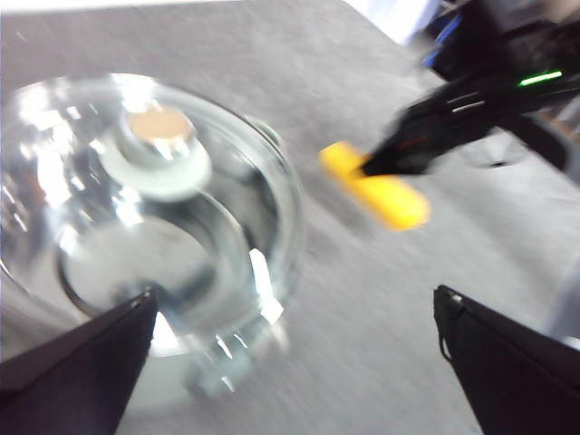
further back: the spot at <108, 216> or the spot at <40, 244>	spot at <108, 216>
which farther the spot at <160, 38> vs the spot at <184, 298>	spot at <160, 38>
the spot at <328, 268> depth estimate (inches)	19.3
camera depth of the spot at <468, 393> (inches)	4.5
estimated 3D distance, the spot at <40, 244> to the spot at <399, 369> (inches)	14.2
direct distance the spot at <160, 38>–the spot at <468, 393> (inches)	27.4
distance camera to the spot at <399, 369> (inches)	17.2
